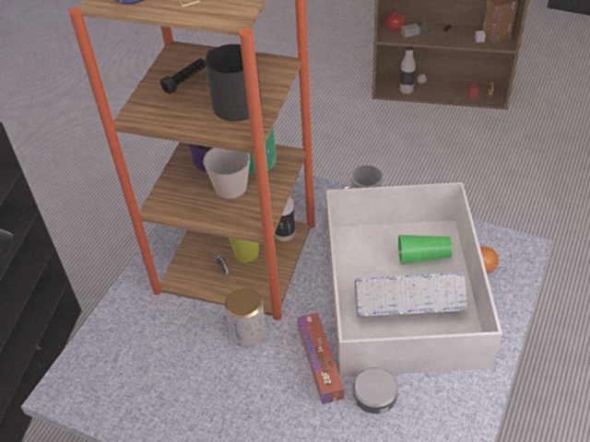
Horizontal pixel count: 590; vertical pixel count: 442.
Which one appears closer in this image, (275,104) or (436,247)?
(275,104)

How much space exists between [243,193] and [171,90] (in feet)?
0.876

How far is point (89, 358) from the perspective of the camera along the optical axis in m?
1.561

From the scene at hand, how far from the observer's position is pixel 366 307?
152.8 cm

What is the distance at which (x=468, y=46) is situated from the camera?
310.9cm

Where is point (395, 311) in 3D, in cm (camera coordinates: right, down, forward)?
(20.1, 18.1, 152.6)

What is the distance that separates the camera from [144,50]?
12.214 feet

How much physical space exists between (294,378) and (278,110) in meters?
0.529

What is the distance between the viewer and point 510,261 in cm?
168.1

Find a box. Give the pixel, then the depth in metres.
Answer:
(410,295), 1.530 metres

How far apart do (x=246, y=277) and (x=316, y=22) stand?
7.944 feet

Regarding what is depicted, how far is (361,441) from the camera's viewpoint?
1410mm

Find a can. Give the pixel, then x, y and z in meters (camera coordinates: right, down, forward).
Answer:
(375, 390), at (0.151, 0.319, 1.440)

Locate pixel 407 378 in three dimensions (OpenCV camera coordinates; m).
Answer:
(0.218, 0.306, 1.496)

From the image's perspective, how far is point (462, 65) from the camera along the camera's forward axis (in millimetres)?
3364

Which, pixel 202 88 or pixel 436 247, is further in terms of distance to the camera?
pixel 436 247

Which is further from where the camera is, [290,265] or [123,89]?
[123,89]

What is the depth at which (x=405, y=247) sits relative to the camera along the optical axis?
1638 millimetres

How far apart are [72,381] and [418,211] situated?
0.829m
